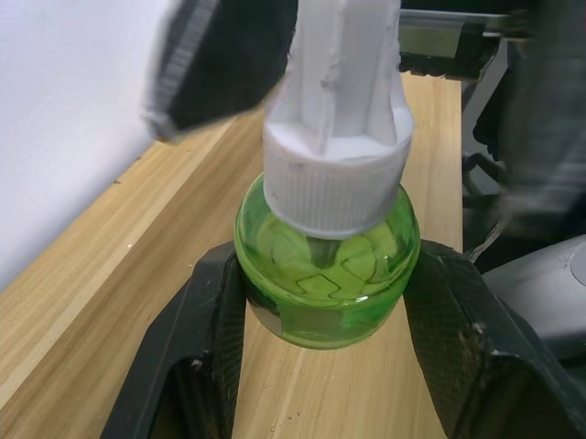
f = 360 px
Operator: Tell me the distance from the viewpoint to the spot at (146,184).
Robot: 29.9 cm.
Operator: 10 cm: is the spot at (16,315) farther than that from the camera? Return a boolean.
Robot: True
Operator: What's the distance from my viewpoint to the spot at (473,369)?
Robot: 5.9 cm.
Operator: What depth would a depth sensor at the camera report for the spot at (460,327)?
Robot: 6.2 cm.
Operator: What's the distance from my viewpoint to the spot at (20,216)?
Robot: 23.6 cm.
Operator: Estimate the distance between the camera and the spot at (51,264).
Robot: 23.9 cm.
